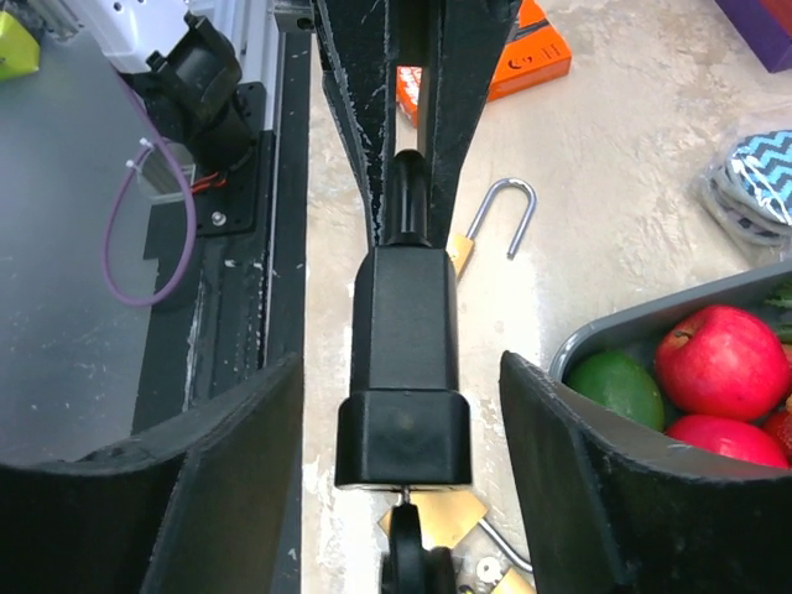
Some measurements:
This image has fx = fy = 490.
Prompt: How far ahead, along the approach direction, is the lime at pixel (609,378) from the gripper fingers, in millimeters? Just the number.
Response: 89

Prompt: If I wanted my jaws lined up with the small key at pixel (488,569), how far would I slide sideways, in millimeters?
Response: 60 right

Prompt: Before grasping the lime at pixel (609,378), does the gripper need to go left?
Response: no

